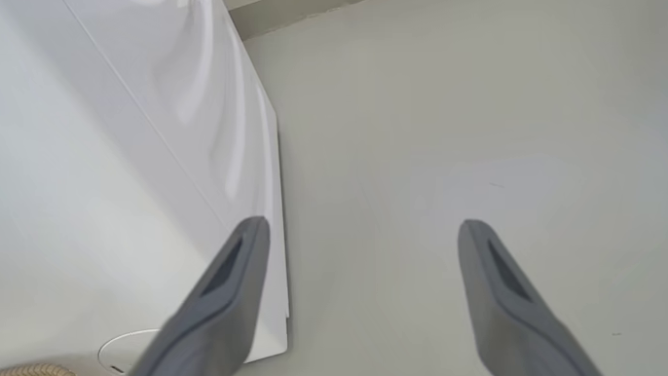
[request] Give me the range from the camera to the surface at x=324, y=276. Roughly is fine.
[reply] approx. 21 inches
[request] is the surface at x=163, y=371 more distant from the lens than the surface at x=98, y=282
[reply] no
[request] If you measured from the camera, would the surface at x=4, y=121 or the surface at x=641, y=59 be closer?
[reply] the surface at x=4, y=121
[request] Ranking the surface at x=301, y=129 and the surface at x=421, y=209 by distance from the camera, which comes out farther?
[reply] the surface at x=301, y=129
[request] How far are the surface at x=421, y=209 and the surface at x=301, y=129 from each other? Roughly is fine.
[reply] approx. 10 inches
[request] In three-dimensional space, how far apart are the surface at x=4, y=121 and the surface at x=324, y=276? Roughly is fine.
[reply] approx. 14 inches
